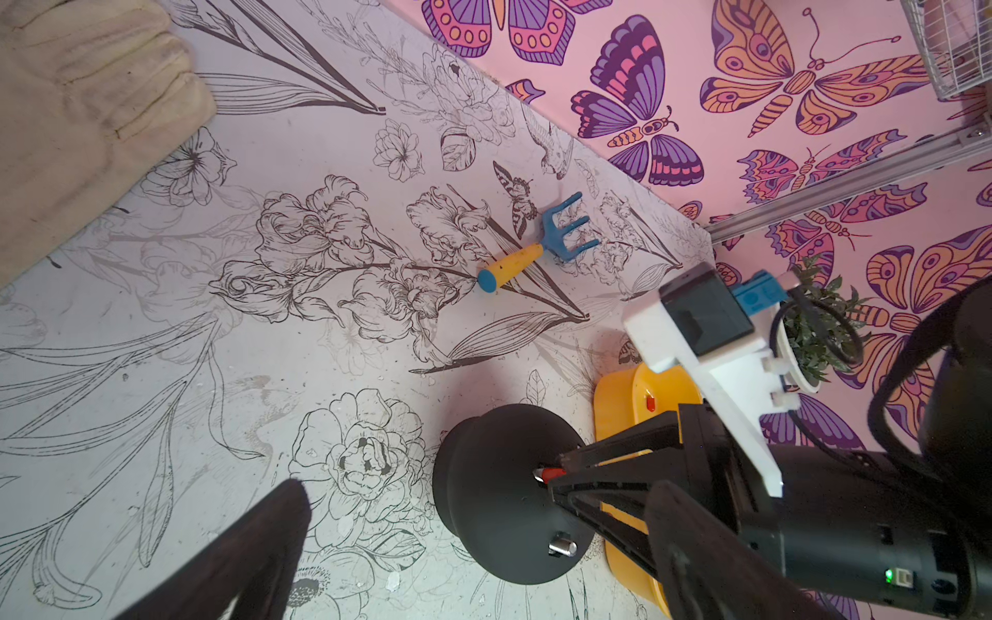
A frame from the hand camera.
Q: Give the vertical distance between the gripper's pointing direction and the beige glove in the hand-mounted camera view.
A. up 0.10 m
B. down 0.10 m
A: A.
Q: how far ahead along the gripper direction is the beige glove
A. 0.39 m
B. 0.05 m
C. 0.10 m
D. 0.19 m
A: D.
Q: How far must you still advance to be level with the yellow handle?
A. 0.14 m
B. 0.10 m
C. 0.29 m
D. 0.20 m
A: C.
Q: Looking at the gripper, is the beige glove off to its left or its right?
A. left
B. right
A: A.
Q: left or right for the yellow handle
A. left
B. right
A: B.
